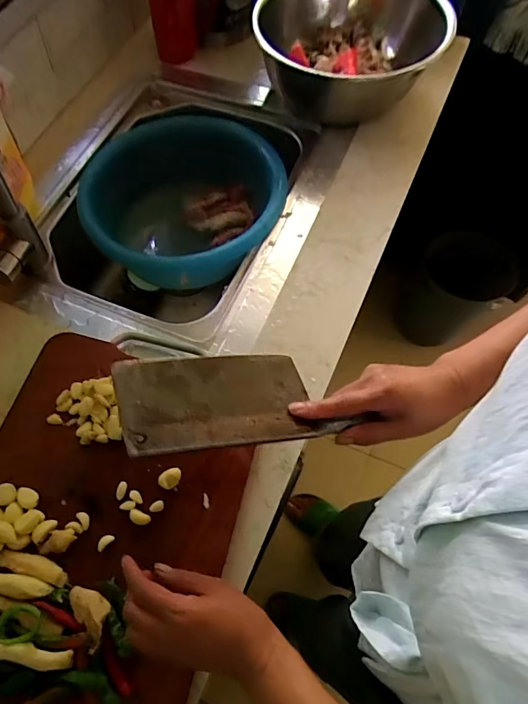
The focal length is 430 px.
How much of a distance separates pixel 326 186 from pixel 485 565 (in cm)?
61.7

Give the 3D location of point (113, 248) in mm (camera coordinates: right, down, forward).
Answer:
(-217, -142, 603)

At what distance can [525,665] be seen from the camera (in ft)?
0.56

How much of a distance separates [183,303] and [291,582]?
31.19 inches

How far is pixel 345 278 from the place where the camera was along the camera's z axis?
0.61 meters

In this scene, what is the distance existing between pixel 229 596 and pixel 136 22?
98.9 cm

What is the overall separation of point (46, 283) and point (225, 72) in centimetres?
51.3

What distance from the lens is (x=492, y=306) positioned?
1450mm

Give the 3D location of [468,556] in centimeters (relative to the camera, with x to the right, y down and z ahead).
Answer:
(9.6, 10.0, 21.7)

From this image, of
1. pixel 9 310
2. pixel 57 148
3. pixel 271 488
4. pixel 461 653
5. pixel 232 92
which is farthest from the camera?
pixel 232 92

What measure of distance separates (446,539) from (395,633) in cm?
11.1

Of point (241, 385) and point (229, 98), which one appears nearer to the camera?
point (241, 385)

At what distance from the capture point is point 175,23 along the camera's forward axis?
2.637 ft

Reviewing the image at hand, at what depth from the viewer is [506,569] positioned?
0.656ft

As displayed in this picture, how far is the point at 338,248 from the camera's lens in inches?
25.37

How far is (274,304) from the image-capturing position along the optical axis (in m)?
0.58

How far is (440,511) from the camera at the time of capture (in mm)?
243

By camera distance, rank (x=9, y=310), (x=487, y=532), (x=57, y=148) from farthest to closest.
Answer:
(x=57, y=148) → (x=9, y=310) → (x=487, y=532)

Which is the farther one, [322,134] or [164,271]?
[322,134]

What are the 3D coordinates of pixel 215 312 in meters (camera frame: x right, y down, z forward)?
(-0.071, -0.049, 0.583)

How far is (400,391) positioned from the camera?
15.17 inches

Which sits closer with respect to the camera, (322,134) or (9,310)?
(9,310)

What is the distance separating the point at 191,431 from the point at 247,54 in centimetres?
76.6
